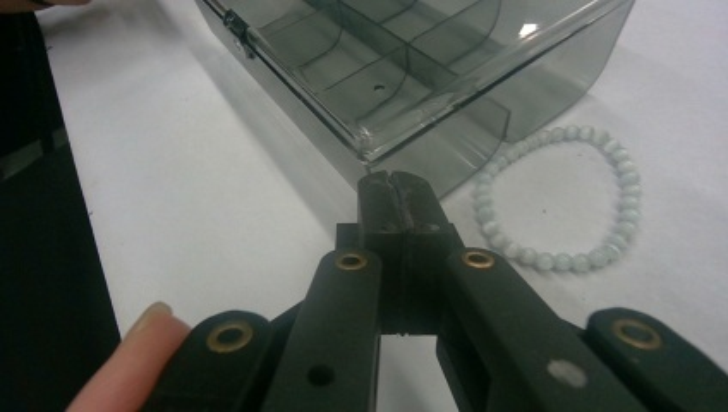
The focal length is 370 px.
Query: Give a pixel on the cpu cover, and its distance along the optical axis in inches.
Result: Cpu cover not visible.
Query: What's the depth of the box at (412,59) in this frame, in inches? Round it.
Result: 8
